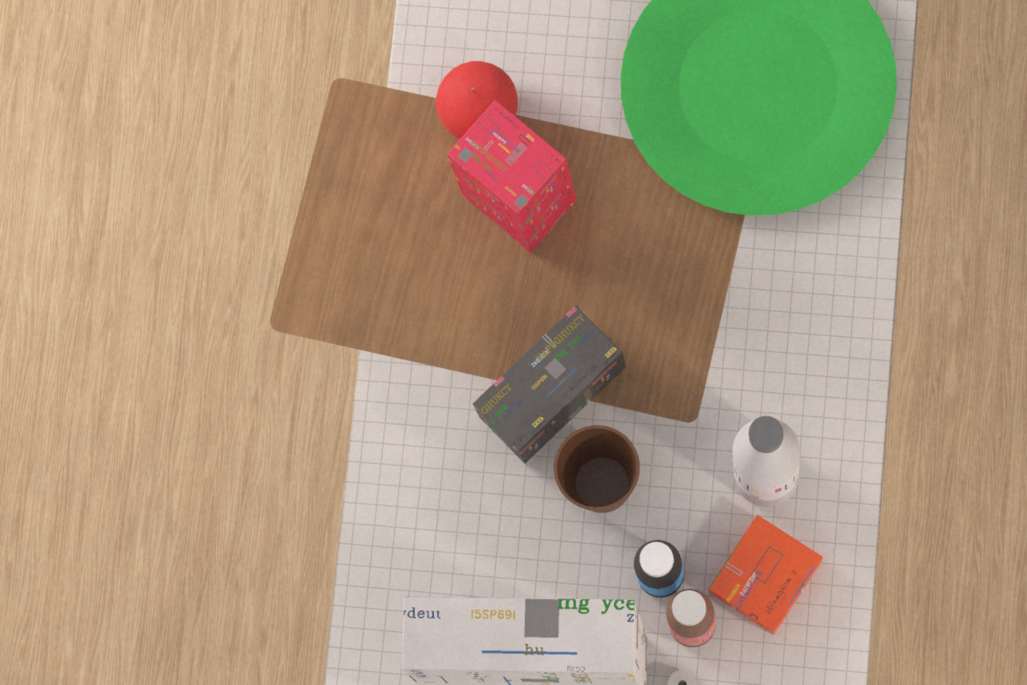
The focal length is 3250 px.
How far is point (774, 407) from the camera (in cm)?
304.5
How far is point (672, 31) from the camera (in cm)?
311.4
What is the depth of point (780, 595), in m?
2.981
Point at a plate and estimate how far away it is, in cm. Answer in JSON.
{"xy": [758, 98], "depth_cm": 310.1}
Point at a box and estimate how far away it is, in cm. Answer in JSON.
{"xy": [523, 642], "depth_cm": 272.5}
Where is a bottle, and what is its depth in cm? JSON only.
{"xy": [659, 568], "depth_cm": 291.2}
